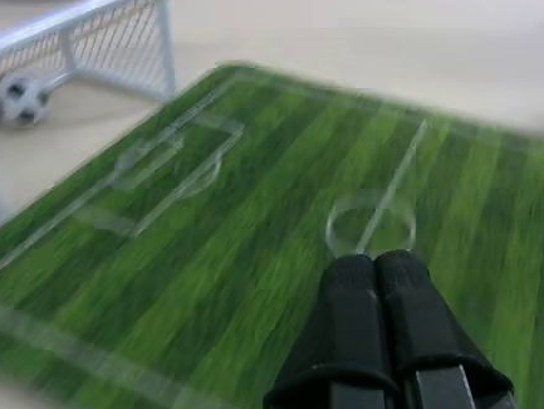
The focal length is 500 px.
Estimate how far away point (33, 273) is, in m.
0.163
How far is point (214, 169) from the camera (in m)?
0.210
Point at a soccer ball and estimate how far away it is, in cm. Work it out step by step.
Location: (18, 92)
Opposite edges: (20, 73), (20, 127)
Size in the image = 127 − 73 = 54 px
Physical size ≈ 2.5 cm
Distance = focal length × physical size / size in the image = 500 × 2.5 / 54 = 23.1 cm
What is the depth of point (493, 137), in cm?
24.0
